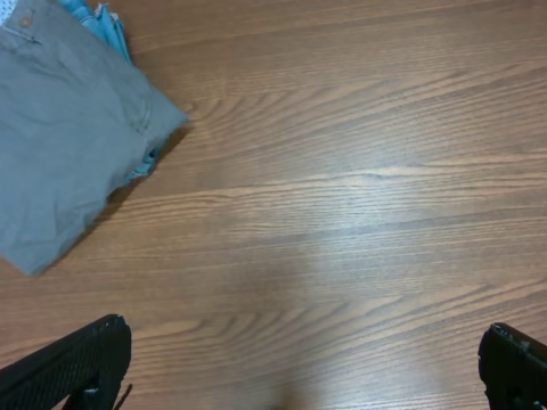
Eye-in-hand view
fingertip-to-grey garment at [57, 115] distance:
434 mm
